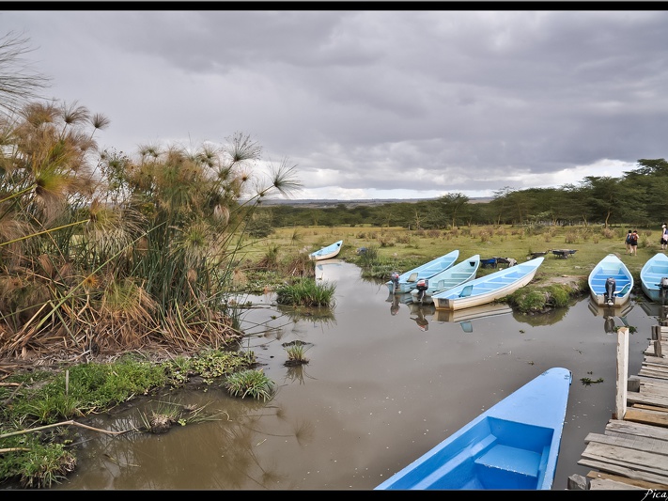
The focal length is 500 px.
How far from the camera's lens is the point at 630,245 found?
18.9m

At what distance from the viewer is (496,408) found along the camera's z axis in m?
4.43

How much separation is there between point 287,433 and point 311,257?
1190 centimetres

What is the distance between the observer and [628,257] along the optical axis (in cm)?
1847

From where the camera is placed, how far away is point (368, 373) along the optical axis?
6.93 meters

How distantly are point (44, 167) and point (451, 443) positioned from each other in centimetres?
383

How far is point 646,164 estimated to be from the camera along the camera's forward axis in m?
39.1

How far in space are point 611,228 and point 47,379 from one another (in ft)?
101

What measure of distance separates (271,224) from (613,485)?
23.0 ft

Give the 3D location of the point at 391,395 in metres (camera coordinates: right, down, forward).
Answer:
(0.70, 1.77, 6.09)

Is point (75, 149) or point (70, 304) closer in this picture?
point (75, 149)

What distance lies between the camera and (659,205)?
28905 millimetres

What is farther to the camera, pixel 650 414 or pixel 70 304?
pixel 70 304

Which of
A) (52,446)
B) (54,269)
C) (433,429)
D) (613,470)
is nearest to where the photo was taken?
(613,470)

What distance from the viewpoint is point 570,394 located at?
6052mm

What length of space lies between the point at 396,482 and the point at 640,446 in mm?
1988

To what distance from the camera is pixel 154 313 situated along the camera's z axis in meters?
7.27

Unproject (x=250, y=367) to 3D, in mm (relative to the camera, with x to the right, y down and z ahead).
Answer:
(-1174, 1648, 6982)

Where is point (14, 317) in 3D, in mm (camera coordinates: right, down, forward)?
(-4061, 848, 6324)

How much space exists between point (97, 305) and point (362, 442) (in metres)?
4.19

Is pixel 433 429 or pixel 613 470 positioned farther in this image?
pixel 433 429

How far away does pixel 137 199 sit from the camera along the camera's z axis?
7217 mm

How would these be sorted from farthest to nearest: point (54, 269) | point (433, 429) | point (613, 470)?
1. point (54, 269)
2. point (433, 429)
3. point (613, 470)
